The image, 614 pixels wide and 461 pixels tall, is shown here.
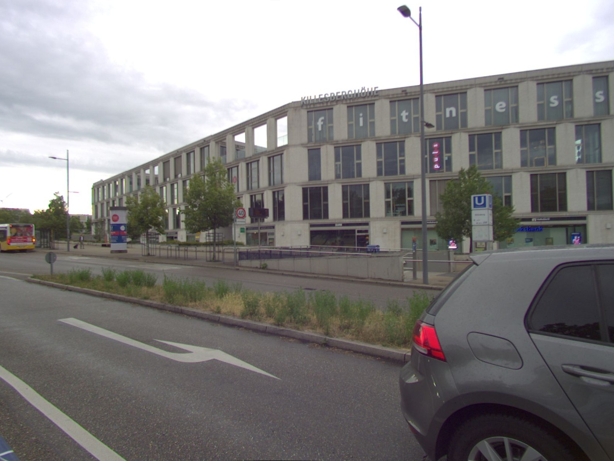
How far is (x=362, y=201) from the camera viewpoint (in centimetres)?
3932

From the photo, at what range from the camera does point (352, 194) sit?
39.6 meters

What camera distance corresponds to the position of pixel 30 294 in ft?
32.2

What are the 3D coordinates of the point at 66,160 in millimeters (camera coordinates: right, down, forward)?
(-24788, -6993, 37739)

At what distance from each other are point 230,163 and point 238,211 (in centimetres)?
2925

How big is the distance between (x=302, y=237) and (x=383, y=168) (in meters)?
10.7

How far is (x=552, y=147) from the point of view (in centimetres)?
3561

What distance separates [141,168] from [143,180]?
2.65 metres

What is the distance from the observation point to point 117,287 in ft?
34.3

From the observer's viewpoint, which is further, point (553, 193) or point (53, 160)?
point (553, 193)

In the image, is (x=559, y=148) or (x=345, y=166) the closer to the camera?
(x=559, y=148)

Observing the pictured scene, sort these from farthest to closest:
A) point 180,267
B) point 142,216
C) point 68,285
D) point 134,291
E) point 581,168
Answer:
point 581,168 > point 142,216 > point 180,267 > point 68,285 > point 134,291

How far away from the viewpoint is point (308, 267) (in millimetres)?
18037

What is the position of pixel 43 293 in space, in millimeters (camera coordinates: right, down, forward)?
(-7274, 1700, 10071)

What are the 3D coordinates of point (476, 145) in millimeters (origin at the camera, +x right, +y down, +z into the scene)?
(15757, -7724, 36975)

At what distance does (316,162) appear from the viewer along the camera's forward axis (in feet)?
143

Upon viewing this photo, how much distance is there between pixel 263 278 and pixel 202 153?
42113 mm

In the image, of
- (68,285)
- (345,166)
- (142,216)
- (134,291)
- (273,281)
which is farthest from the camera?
(345,166)

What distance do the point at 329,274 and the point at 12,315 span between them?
40.6 ft

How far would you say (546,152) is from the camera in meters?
43.8

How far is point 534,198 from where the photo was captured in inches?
1422

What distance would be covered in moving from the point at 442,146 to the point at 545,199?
9.84m

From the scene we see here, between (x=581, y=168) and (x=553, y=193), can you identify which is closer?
(x=581, y=168)
